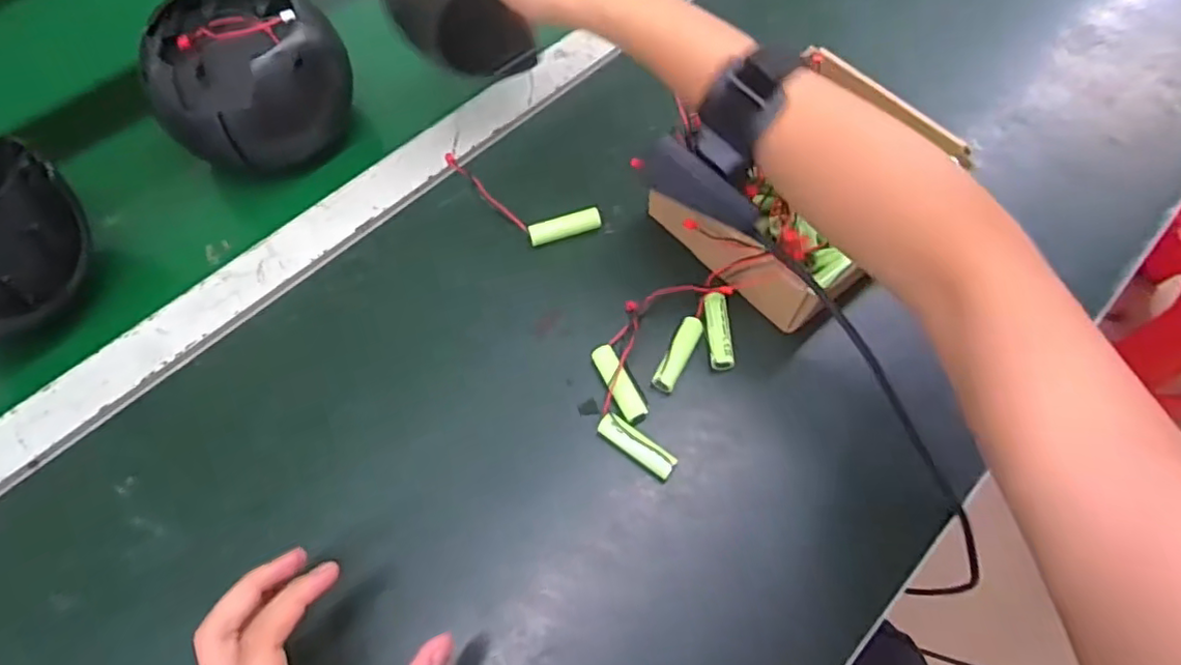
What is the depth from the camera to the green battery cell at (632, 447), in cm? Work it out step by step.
Opposite edges: (600, 420), (672, 472)
True size parallel to the image plane ≈ 5.2 cm
Size in pixels = sqrt((672 - 600)^2 + (472 - 420)^2) = 89 px
Focal length ≈ 640 px
Depth = focal length * true size / size in pixels = 640 * 5.2 / 89 = 37.4 cm
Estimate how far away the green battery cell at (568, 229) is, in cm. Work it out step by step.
Opposite edges: (529, 237), (601, 216)
True size parallel to the image plane ≈ 5.2 cm
Size in pixels = sqrt((601 - 529)^2 + (237 - 216)^2) = 75 px
Depth = focal length * true size / size in pixels = 640 * 5.2 / 75 = 44.4 cm
